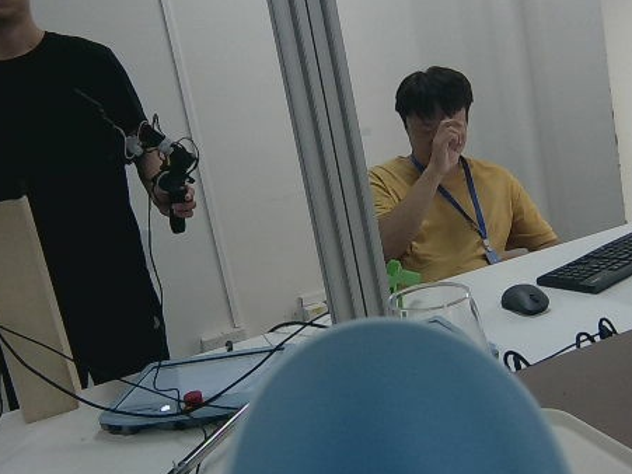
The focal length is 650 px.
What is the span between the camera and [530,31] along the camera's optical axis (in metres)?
2.37

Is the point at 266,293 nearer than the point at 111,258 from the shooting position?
No

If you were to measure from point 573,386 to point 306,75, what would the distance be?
0.44 metres

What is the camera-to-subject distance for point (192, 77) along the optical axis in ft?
7.76

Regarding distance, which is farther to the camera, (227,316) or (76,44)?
(227,316)

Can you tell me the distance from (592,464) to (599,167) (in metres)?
1.92

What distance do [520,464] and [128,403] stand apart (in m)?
0.99

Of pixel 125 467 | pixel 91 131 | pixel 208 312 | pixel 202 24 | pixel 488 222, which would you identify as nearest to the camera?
pixel 125 467

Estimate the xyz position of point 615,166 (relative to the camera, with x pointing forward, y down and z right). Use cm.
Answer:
(221.8, -24.5, 104.0)

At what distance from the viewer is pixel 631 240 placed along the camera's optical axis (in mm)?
1416

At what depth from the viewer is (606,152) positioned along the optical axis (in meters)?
2.23

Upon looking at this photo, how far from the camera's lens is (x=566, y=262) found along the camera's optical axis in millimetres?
1414

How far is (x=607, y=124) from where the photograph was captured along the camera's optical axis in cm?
219.9

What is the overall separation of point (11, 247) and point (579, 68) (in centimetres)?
191.9

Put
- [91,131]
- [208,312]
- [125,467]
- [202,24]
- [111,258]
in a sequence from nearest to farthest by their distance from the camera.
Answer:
[125,467]
[91,131]
[111,258]
[202,24]
[208,312]

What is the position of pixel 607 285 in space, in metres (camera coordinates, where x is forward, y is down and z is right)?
(1.220, 0.092, 0.552)

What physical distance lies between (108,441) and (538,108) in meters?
1.99

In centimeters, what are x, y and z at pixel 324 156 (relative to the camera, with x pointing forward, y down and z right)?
(63.3, -7.9, 0.8)

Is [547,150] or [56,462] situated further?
[547,150]

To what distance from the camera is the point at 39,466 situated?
3.279 feet

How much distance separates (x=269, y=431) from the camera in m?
0.19

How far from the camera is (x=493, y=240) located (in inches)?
68.40

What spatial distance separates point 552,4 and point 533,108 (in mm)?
383
